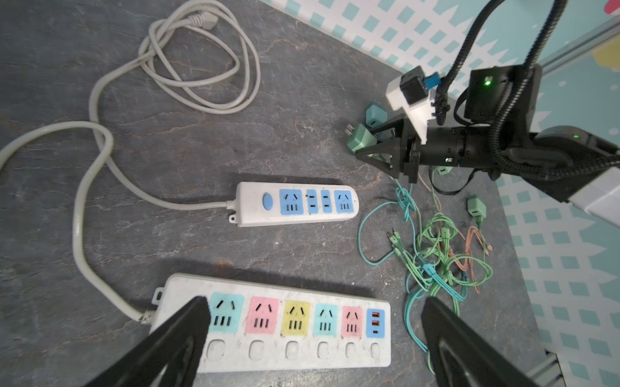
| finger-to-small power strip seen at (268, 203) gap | 0.200 m |
